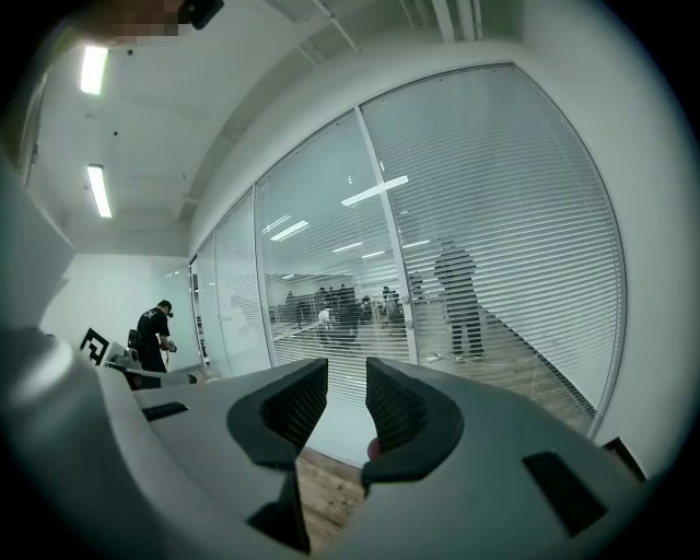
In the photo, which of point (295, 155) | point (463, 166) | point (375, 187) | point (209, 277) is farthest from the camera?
point (209, 277)

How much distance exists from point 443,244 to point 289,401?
0.775m

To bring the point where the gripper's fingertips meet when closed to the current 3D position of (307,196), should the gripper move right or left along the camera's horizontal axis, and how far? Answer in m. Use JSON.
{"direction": "left", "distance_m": 0.273}

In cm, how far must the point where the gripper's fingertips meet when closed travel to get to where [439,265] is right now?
70.7

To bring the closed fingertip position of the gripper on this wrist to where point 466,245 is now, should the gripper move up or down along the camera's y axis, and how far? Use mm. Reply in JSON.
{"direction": "up", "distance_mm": 190}

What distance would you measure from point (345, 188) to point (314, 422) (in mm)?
1034

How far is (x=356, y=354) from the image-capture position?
88.1 centimetres

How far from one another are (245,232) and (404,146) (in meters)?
1.560

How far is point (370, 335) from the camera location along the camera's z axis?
0.840 metres

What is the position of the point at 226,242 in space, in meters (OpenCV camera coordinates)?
(-1.492, -0.431, 1.739)

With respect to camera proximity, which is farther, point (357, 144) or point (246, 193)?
point (246, 193)

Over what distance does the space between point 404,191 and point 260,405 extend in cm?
89.6

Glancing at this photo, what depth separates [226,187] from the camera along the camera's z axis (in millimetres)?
1799

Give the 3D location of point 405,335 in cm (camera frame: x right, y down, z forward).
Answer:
(27.4, 28.1, 75.0)

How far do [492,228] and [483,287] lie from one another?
25.6 centimetres

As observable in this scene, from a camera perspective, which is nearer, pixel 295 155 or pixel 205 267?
pixel 295 155

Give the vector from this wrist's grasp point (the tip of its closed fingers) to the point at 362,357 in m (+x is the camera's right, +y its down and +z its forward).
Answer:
(0.085, 0.391, 0.755)

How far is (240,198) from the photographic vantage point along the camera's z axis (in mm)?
1564

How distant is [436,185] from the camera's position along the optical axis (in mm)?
665

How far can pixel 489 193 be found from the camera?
0.548m

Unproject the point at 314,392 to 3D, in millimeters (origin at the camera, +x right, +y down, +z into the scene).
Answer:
(-21, 71, 89)

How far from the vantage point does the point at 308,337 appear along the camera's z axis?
1057 mm

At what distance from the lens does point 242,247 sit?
1514 mm

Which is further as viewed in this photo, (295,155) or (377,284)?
(295,155)

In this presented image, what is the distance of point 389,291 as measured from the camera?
78.9cm

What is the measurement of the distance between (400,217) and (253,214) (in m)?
1.385

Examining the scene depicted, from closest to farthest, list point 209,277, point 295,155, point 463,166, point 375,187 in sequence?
point 463,166 < point 375,187 < point 295,155 < point 209,277
